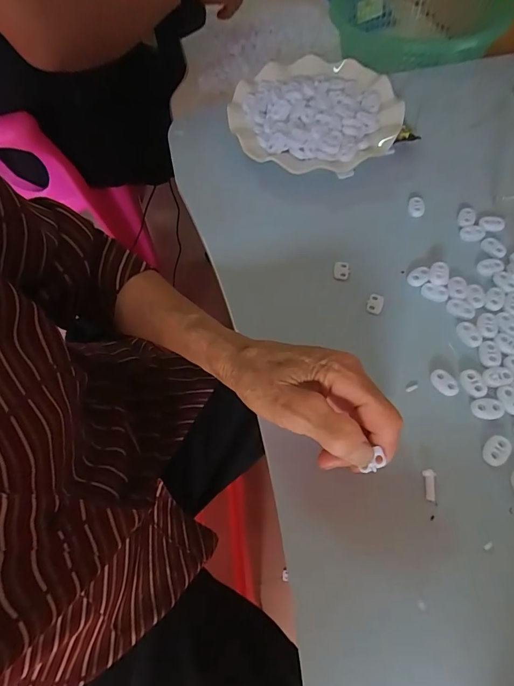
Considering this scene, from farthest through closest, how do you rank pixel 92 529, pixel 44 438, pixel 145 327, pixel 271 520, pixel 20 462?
pixel 271 520, pixel 145 327, pixel 92 529, pixel 44 438, pixel 20 462

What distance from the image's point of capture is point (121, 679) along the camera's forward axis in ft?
1.104

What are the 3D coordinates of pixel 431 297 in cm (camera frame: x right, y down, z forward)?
(14.8, -3.8, 32.7)

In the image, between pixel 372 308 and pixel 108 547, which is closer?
pixel 108 547

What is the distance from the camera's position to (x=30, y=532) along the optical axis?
22.5cm

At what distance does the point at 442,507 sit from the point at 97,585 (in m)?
0.282

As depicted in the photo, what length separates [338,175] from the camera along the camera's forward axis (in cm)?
38.0

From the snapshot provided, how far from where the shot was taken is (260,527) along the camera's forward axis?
86.3 cm

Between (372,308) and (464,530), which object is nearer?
(464,530)

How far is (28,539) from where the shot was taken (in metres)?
0.224

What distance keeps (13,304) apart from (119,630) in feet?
0.965

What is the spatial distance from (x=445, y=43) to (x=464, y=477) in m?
0.466

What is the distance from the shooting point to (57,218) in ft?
1.029

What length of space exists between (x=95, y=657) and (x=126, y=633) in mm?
28

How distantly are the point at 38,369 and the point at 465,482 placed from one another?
0.945ft

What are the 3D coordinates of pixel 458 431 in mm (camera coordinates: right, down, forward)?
(142, 62, 272)

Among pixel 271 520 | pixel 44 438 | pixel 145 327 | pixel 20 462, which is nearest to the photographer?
pixel 20 462

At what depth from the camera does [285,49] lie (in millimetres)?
599

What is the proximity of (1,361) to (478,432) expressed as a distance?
1.012 ft

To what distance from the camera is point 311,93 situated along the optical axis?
0.399 metres

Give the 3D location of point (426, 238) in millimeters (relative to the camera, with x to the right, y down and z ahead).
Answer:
(157, -97, 357)

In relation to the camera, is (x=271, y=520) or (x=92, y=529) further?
(x=271, y=520)

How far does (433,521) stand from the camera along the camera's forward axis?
0.247m
